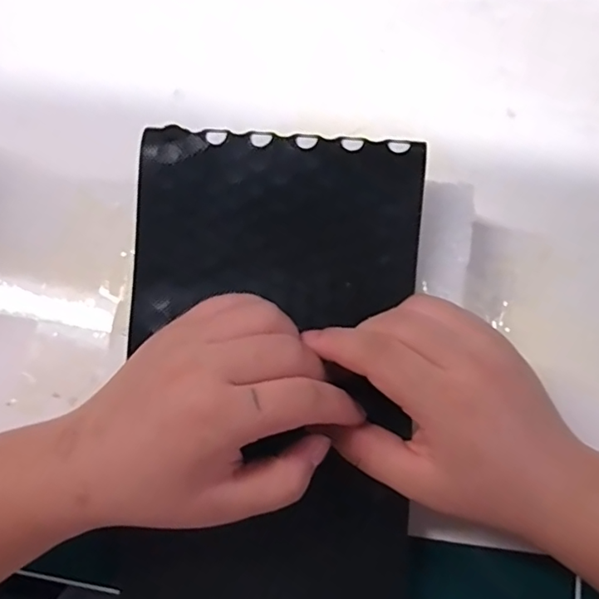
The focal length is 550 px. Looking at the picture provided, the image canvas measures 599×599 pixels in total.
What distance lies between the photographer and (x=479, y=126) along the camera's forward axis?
0.343 metres

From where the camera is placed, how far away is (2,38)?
360 mm

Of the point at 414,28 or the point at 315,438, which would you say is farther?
the point at 414,28

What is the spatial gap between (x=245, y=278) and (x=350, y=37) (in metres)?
0.192

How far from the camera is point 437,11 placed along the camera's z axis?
0.366 metres

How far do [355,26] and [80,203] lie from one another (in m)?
0.207

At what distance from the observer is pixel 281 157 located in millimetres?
265

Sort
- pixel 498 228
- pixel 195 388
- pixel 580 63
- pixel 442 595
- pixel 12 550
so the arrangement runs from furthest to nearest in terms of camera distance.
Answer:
pixel 580 63, pixel 498 228, pixel 442 595, pixel 12 550, pixel 195 388

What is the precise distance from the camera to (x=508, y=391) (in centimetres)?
21.3

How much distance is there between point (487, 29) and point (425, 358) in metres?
0.257

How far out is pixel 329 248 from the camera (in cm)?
26.5

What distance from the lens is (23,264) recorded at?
0.323m

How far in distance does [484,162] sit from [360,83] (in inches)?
3.61

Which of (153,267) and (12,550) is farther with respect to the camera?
(153,267)

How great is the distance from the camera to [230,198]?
0.265 metres

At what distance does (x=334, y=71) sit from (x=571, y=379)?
0.232 meters

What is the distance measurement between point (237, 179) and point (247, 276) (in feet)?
0.151

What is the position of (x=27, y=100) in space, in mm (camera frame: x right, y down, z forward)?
(-168, -123, 347)

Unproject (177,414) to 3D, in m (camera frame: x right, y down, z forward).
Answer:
(-0.044, 0.042, 0.200)

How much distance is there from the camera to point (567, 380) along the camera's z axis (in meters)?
0.293

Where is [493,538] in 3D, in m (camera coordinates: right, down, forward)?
(0.096, 0.118, 0.269)

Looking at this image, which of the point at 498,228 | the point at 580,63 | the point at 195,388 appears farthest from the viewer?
the point at 580,63
